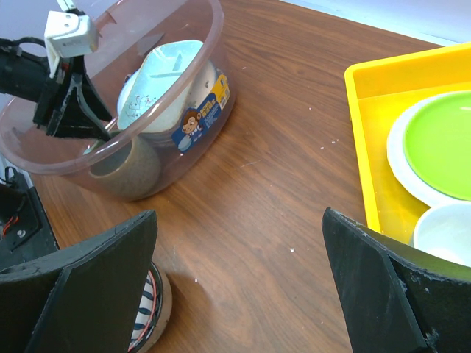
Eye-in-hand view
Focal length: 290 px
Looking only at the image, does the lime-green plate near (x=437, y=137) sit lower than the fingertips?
no
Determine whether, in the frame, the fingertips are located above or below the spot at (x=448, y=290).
above
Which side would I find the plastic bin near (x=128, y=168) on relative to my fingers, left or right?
left
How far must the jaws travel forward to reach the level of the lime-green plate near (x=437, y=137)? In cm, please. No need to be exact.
19
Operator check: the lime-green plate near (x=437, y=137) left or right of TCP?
right
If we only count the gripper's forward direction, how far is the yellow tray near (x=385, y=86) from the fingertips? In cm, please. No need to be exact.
31
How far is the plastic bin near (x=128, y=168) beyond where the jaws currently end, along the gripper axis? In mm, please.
200
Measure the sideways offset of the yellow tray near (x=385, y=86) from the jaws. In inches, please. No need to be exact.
right by 9
